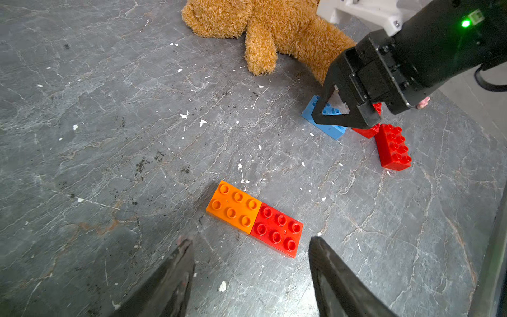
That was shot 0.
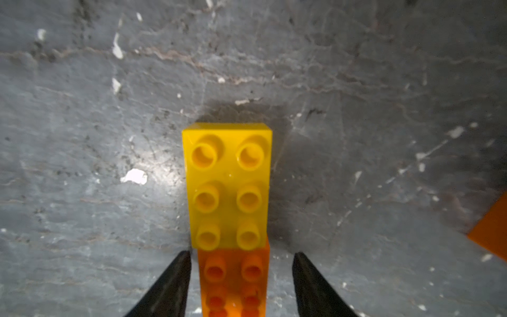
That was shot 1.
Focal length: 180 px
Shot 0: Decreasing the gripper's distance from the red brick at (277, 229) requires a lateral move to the right.
